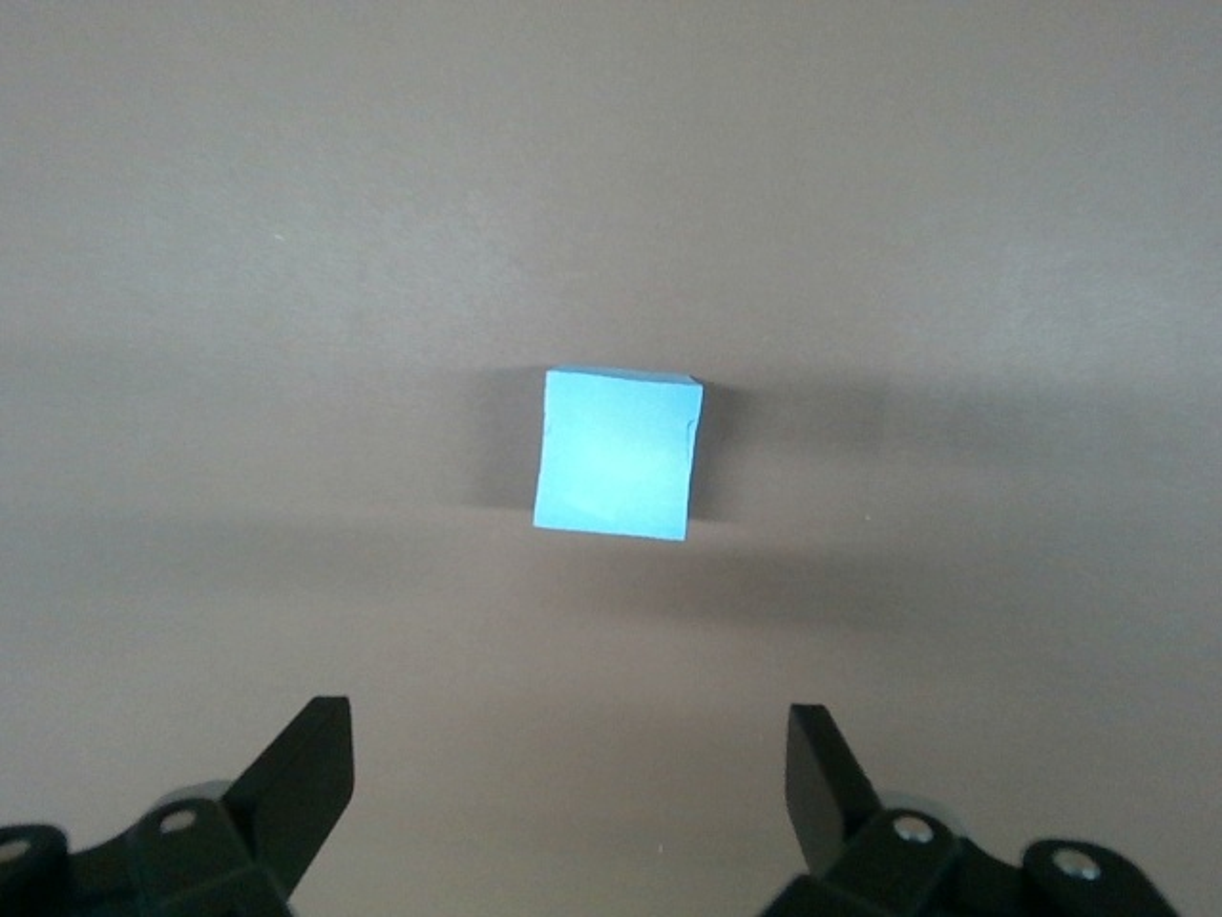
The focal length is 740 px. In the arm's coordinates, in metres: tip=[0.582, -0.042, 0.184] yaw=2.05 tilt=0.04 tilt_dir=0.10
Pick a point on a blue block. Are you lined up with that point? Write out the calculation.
Blue block: pixel (617, 425)
Spot straight below the gripper: (602, 546)
Error right in the image ≈ 0.009 m
Error up in the image ≈ 0.062 m
Image right, in the arm's axes = (cos(yaw), sin(yaw)) = (cos(2.05), sin(2.05)) = (-0.461, 0.887)
Image up, in the arm's axes = (-sin(yaw), cos(yaw)) = (-0.887, -0.461)
Move = error right × image right + error up × image up = 0.009 × (-0.461, 0.887) + 0.062 × (-0.887, -0.461) = (-0.059, -0.021) m
New position = tip + move = (0.582, -0.042) + (-0.059, -0.021) = (0.523, -0.063) m
Distance to move = √((-0.059)² + (-0.021)²) = 0.063 m
Lined up (within 0.02 m)? 0.063 ≥ 0.02, so no
